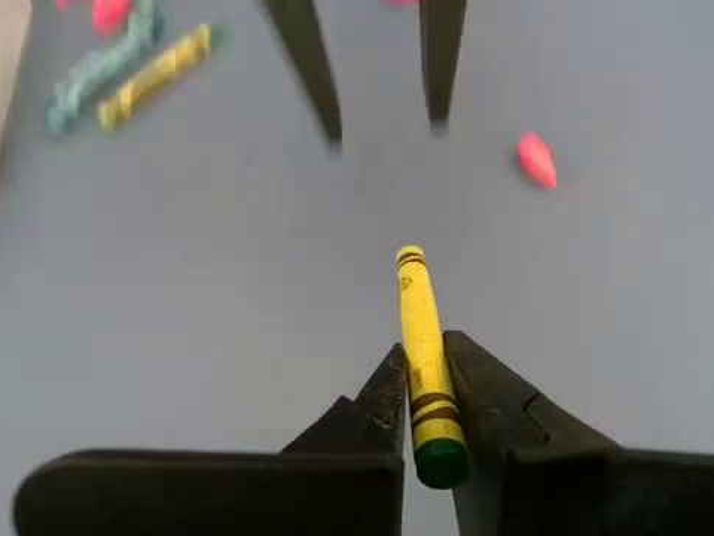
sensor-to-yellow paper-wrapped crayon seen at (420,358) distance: 91mm
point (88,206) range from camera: 238mm
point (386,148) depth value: 252mm
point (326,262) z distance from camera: 227mm
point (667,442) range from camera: 198mm
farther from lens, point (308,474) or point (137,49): point (137,49)
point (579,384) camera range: 207mm
